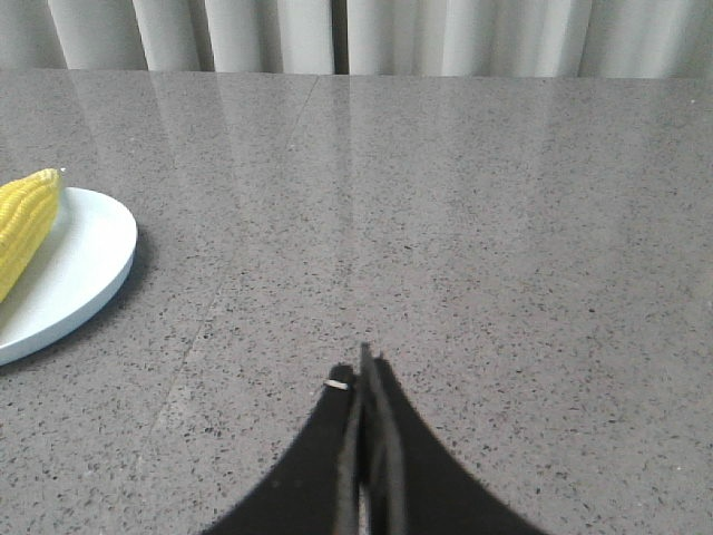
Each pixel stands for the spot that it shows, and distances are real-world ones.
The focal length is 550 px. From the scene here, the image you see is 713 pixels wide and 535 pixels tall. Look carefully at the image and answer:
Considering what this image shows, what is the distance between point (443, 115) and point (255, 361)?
0.370 m

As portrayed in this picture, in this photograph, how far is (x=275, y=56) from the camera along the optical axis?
71.2cm

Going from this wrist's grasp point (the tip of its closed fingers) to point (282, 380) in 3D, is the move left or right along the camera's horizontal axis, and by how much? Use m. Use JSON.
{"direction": "left", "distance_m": 0.041}

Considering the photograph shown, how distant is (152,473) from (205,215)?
0.221m

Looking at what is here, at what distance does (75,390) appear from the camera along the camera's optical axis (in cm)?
29.7

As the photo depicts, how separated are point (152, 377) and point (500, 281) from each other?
22.0 cm

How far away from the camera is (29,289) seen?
36.6 centimetres

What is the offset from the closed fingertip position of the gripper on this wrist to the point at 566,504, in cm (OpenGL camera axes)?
(9.0, -7.6, -12.4)

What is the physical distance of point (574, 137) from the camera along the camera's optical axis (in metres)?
0.526

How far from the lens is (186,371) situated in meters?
0.305

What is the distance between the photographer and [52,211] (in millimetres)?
395

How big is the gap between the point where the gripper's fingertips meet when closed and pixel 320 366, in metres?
0.192

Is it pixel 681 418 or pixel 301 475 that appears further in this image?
pixel 681 418

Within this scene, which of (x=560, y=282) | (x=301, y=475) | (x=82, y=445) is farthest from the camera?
(x=560, y=282)

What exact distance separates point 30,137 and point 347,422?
58.6 cm

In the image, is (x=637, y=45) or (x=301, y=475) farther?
(x=637, y=45)

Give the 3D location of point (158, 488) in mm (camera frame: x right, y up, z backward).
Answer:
(-88, -106, -251)

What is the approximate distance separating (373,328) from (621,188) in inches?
10.12

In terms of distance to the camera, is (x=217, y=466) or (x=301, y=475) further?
(x=217, y=466)

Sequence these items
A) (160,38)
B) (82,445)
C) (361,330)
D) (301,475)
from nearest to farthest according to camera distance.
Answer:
(301,475)
(82,445)
(361,330)
(160,38)

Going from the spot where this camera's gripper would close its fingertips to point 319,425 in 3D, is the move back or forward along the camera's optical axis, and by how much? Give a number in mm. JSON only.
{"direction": "back", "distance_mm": 29}

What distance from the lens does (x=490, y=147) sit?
513mm

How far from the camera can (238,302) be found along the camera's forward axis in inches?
13.74

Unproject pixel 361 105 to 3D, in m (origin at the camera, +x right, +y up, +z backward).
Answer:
(0.009, 0.164, -0.605)

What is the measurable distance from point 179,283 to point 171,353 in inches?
2.52

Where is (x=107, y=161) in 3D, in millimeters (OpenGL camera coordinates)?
(-226, 86, -509)

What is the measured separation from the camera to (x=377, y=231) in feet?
1.340
